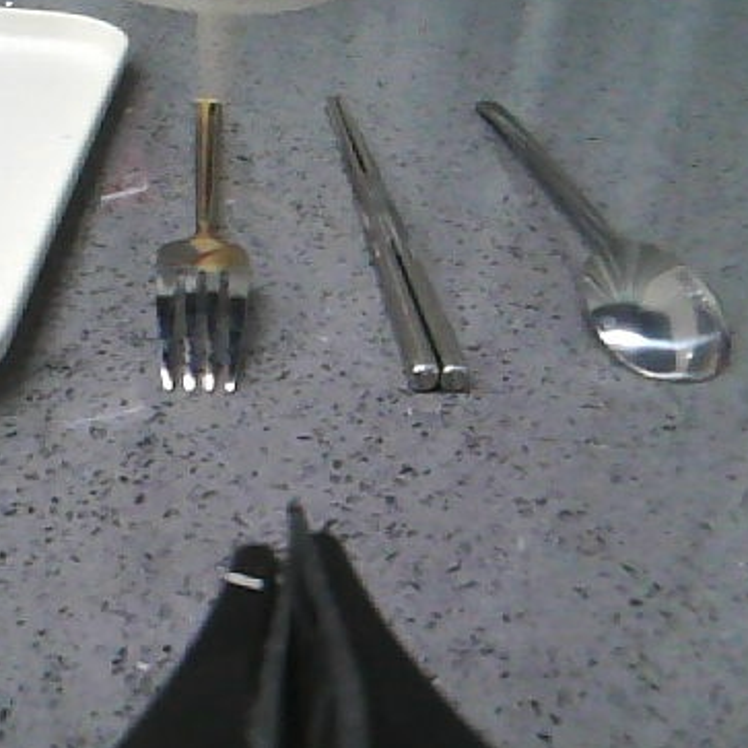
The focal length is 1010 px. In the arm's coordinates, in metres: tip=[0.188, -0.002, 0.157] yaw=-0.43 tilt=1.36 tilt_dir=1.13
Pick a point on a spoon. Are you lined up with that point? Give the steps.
Spoon: at (610, 250)
Where the gripper would land if lowered vertically: below the picture
Error right in the picture: about 0.095 m
Error up in the picture: about 0.179 m
Picture right, in the arm's axes = (cos(yaw), sin(yaw)) = (cos(-0.43), sin(-0.43)) = (0.909, -0.417)
Picture up, in the arm's axes = (-sin(yaw), cos(yaw)) = (0.417, 0.909)
Move = error right * picture right + error up * picture up = 0.095 * (0.909, -0.417) + 0.179 * (0.417, 0.909) = (0.161, 0.123) m
Target = tip + move = (0.188, -0.002) + (0.161, 0.123) = (0.349, 0.121) m
Distance to move = sqrt(0.161^2 + 0.123^2) = 0.203 m
Lined up (within 0.02 m)? 0.203 >= 0.02, so no
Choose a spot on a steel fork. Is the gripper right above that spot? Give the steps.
Steel fork: at (200, 264)
Where the gripper would land if lowered vertically: below the picture
Error right in the picture: about -0.021 m
Error up in the picture: about 0.146 m
Picture right, in the arm's axes = (cos(yaw), sin(yaw)) = (cos(-0.43), sin(-0.43)) = (0.909, -0.417)
Picture up, in the arm's axes = (-sin(yaw), cos(yaw)) = (0.417, 0.909)
Move = error right * picture right + error up * picture up = -0.021 * (0.909, -0.417) + 0.146 * (0.417, 0.909) = (0.042, 0.141) m
Target = tip + move = (0.188, -0.002) + (0.042, 0.141) = (0.230, 0.139) m
Distance to move = sqrt(0.042^2 + 0.141^2) = 0.147 m
Lined up (within 0.02 m)? 0.147 >= 0.02, so no
